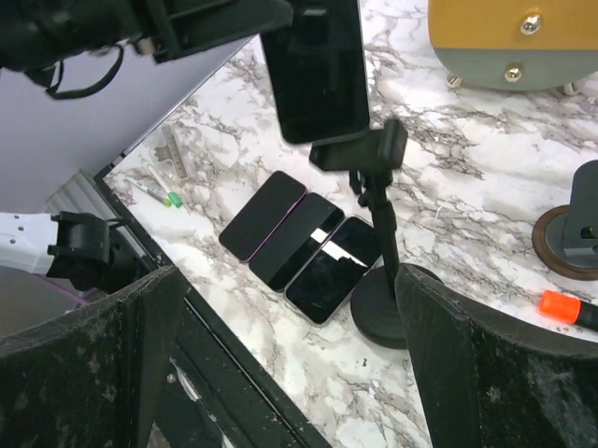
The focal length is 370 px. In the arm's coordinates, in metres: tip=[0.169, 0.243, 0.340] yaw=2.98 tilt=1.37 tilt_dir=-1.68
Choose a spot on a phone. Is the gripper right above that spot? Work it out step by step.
Phone: at (320, 288)
Where the gripper would land: (375, 370)
Gap right in the image: about -0.058 m
Gap up in the image: about 0.102 m
Image right, in the arm's axes = (cos(yaw), sin(yaw)) = (cos(2.98), sin(2.98)) = (-0.987, 0.161)
Image up, in the arm's axes = (-sin(yaw), cos(yaw)) = (-0.161, -0.987)
Move = gap right * image right + gap up * image up = -0.058 * (-0.987, 0.161) + 0.102 * (-0.161, -0.987) = (0.041, -0.110) m
Goal = tip + move = (0.169, 0.243) + (0.041, -0.110) = (0.210, 0.133) m
Distance to move = sqrt(0.041^2 + (-0.110)^2) = 0.117 m
Lined up (within 0.02 m)? 0.117 >= 0.02, so no
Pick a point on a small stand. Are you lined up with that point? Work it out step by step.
Small stand: at (370, 156)
Where the gripper would land: (375, 370)
Gap right in the image: about 0.035 m
Gap up in the image: about 0.127 m
Image right, in the arm's axes = (cos(yaw), sin(yaw)) = (cos(2.98), sin(2.98)) = (-0.987, 0.161)
Image up, in the arm's axes = (-sin(yaw), cos(yaw)) = (-0.161, -0.987)
Move = gap right * image right + gap up * image up = 0.035 * (-0.987, 0.161) + 0.127 * (-0.161, -0.987) = (-0.055, -0.120) m
Goal = tip + move = (0.169, 0.243) + (-0.055, -0.120) = (0.114, 0.123) m
Distance to move = sqrt((-0.055)^2 + (-0.120)^2) = 0.132 m
Lined up (within 0.02 m)? 0.132 >= 0.02, so no
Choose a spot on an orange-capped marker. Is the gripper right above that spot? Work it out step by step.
Orange-capped marker: at (562, 307)
Where the gripper would land: (375, 370)
Gap right in the image: about 0.205 m
Gap up in the image: about 0.051 m
Image right, in the arm's axes = (cos(yaw), sin(yaw)) = (cos(2.98), sin(2.98)) = (-0.987, 0.161)
Image up, in the arm's axes = (-sin(yaw), cos(yaw)) = (-0.161, -0.987)
Move = gap right * image right + gap up * image up = 0.205 * (-0.987, 0.161) + 0.051 * (-0.161, -0.987) = (-0.211, -0.017) m
Goal = tip + move = (0.169, 0.243) + (-0.211, -0.017) = (-0.042, 0.226) m
Distance to move = sqrt((-0.211)^2 + (-0.017)^2) = 0.212 m
Lined up (within 0.02 m)? 0.212 >= 0.02, so no
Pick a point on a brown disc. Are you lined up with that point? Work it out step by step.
Brown disc: at (548, 256)
Where the gripper would land: (375, 370)
Gap right in the image: about 0.212 m
Gap up in the image: about 0.113 m
Image right, in the arm's axes = (cos(yaw), sin(yaw)) = (cos(2.98), sin(2.98)) = (-0.987, 0.161)
Image up, in the arm's axes = (-sin(yaw), cos(yaw)) = (-0.161, -0.987)
Move = gap right * image right + gap up * image up = 0.212 * (-0.987, 0.161) + 0.113 * (-0.161, -0.987) = (-0.227, -0.077) m
Goal = tip + move = (0.169, 0.243) + (-0.227, -0.077) = (-0.058, 0.166) m
Distance to move = sqrt((-0.227)^2 + (-0.077)^2) = 0.240 m
Lined up (within 0.02 m)? 0.240 >= 0.02, so no
